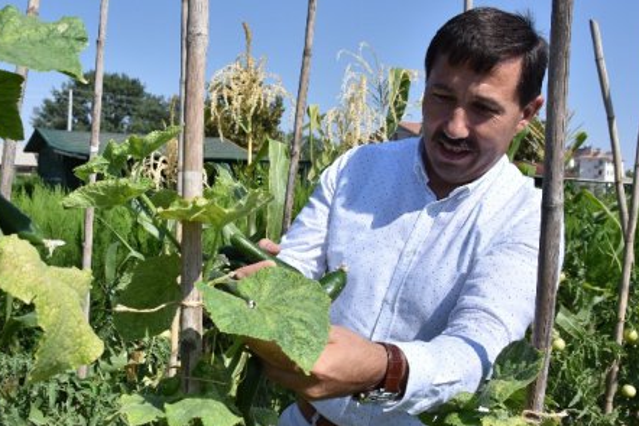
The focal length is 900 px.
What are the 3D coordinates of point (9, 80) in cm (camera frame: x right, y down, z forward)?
(-40, -17, 114)

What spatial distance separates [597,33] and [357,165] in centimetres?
108

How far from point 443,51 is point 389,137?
113 inches

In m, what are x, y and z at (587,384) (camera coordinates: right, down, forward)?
(1.00, 0.65, 3.45)

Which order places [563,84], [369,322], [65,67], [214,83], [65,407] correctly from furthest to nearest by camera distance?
[214,83], [65,407], [369,322], [563,84], [65,67]

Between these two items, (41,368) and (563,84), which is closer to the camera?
(41,368)

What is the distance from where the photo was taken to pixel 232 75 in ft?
15.1

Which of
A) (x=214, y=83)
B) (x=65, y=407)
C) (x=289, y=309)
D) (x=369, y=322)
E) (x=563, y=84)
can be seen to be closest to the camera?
(x=289, y=309)

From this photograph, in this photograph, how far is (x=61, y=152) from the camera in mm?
18022

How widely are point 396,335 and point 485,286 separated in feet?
1.05

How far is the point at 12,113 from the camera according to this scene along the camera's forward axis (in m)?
1.19

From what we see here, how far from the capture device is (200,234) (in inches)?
50.7

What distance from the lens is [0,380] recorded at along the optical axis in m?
3.41

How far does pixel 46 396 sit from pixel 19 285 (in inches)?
84.5

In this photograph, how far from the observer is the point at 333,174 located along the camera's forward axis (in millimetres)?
2366

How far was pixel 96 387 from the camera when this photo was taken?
3162mm

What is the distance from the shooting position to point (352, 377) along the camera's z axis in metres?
1.44

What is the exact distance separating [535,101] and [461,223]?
1.08ft

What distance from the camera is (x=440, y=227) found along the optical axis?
6.99 feet

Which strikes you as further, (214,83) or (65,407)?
(214,83)

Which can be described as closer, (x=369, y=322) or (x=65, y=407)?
(x=369, y=322)

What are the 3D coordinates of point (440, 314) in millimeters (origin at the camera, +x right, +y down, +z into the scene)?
(269, 227, 2037)

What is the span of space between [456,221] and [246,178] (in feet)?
9.08
